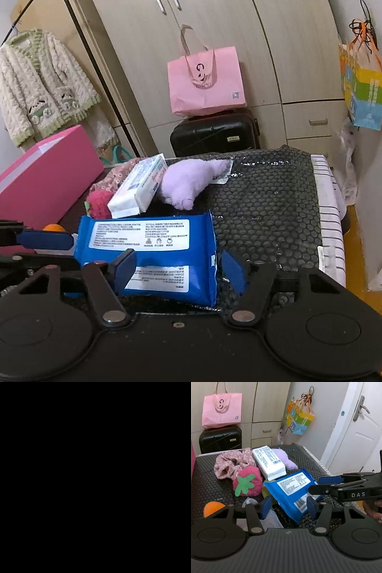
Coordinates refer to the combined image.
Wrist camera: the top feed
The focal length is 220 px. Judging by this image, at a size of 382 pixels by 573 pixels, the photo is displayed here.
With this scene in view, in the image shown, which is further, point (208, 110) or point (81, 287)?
point (208, 110)

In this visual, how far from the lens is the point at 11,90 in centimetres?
71.7

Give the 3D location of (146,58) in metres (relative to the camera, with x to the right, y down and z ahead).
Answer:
(-0.204, -0.643, 0.905)

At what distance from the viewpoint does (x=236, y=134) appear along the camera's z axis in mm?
820

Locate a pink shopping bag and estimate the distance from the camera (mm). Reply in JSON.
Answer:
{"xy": [207, 82], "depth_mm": 815}

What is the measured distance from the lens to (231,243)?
7.63 inches

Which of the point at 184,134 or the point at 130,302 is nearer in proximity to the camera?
the point at 130,302

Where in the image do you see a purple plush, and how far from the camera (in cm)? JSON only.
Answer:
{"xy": [191, 182], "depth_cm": 23.3}

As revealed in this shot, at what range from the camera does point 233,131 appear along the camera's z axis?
32.10 inches

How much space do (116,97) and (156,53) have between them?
433mm

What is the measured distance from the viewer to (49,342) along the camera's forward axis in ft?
0.118

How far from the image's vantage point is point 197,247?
6.89 inches

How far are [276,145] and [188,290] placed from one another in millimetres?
1040

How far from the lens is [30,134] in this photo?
82.9cm

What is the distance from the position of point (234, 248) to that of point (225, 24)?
3.109 feet

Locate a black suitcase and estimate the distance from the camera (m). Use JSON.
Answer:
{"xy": [214, 135], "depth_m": 0.846}

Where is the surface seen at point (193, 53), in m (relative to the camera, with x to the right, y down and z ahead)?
(0.021, -0.621, 0.847)

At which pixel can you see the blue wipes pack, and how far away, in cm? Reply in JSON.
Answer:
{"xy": [149, 249], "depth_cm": 17.8}

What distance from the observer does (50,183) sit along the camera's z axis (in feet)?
1.031

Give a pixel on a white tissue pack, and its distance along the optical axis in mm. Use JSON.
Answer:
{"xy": [139, 188], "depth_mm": 215}

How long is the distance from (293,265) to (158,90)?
1.039 meters
